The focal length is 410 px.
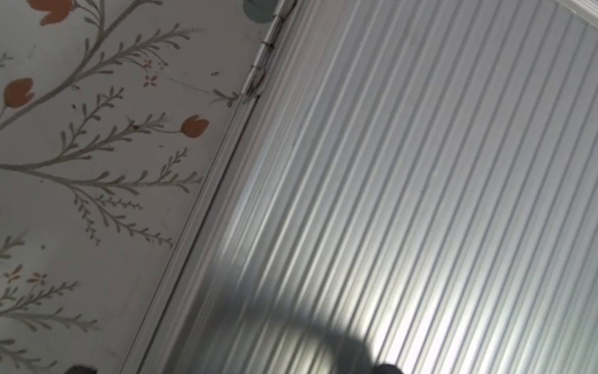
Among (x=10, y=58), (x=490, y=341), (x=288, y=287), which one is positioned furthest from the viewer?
(x=10, y=58)

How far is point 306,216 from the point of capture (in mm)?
87

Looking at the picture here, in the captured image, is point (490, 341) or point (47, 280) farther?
point (47, 280)

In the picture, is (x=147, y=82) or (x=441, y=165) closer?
(x=441, y=165)

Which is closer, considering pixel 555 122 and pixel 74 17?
pixel 555 122

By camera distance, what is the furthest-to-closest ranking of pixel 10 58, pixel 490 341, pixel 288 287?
1. pixel 10 58
2. pixel 490 341
3. pixel 288 287

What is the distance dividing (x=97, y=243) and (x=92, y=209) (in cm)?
1.2

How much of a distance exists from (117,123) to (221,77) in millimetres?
42

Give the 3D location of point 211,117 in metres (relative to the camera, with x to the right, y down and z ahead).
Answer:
(-0.034, -0.025, 0.151)

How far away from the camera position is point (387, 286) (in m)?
0.096

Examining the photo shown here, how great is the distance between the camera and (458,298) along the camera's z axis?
104mm

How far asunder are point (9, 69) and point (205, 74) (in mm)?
69

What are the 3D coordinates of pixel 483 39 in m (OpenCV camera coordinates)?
(0.044, -0.034, 0.104)

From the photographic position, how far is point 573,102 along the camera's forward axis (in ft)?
0.369

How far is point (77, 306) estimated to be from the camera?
0.462ft

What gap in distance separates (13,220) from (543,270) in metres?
0.161

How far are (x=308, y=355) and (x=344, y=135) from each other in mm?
44

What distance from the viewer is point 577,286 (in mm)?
115

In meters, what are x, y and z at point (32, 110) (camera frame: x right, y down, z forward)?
(-0.095, -0.025, 0.132)

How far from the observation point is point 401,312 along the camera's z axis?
0.321 feet

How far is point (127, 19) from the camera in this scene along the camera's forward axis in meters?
0.140

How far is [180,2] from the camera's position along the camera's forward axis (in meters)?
0.145

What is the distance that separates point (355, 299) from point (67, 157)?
10.9 cm
